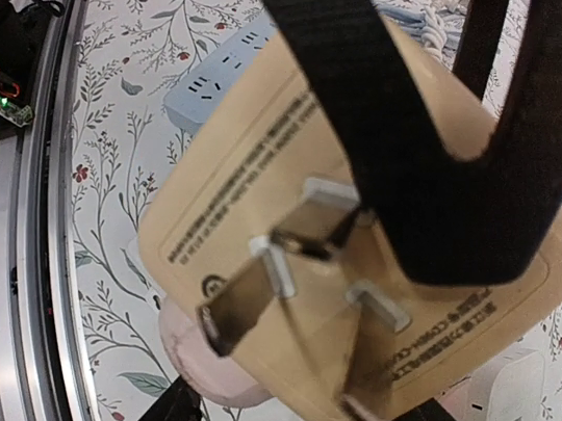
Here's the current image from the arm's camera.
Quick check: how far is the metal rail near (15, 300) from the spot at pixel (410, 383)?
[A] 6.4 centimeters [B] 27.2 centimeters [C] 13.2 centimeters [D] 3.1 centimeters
[B]
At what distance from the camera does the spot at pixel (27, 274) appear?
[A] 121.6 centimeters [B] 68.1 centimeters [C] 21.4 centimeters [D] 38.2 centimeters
[C]
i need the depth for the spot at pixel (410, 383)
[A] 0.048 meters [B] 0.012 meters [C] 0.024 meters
[A]
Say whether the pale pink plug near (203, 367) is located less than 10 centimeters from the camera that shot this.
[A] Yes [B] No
[A]
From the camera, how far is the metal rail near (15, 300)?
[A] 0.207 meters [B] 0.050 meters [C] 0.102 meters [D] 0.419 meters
[A]
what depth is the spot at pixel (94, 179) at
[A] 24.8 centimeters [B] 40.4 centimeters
[A]
